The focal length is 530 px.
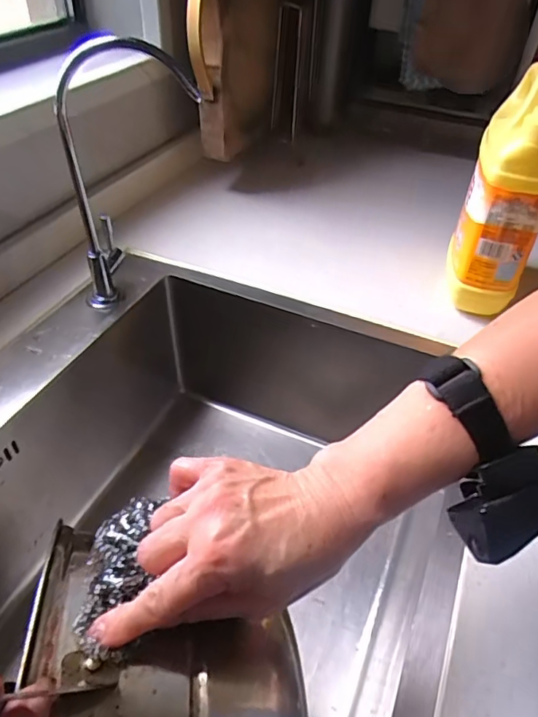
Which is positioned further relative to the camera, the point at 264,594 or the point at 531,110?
the point at 531,110

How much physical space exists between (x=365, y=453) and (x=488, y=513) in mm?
64

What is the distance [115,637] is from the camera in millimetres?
248

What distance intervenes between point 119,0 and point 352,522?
715 millimetres

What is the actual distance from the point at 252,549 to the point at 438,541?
18.8cm

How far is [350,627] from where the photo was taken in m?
0.508

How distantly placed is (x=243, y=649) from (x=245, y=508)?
4.32 inches

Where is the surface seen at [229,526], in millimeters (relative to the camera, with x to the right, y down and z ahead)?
(-18, 79, 246)

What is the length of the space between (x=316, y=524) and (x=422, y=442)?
68mm

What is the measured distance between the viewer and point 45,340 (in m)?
0.530

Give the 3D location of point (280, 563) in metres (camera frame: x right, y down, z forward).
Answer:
(0.005, 0.095, 0.243)

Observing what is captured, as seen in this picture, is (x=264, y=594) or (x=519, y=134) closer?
(x=264, y=594)

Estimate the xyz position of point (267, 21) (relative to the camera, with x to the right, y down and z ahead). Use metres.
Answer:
(-0.003, -0.493, 0.770)

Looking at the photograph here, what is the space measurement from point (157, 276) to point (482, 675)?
492 millimetres

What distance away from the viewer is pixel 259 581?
244 millimetres

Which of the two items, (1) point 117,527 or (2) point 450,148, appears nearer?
(1) point 117,527

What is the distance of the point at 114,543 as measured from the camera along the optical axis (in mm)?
280

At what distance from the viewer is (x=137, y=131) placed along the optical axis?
2.385ft

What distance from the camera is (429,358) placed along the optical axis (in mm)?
550

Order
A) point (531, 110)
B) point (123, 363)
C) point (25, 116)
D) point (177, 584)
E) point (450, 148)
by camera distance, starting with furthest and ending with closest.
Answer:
1. point (450, 148)
2. point (123, 363)
3. point (25, 116)
4. point (531, 110)
5. point (177, 584)

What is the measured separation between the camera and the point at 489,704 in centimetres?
30.7

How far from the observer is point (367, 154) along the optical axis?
1.011m

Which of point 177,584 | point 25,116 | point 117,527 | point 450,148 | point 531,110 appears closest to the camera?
point 177,584
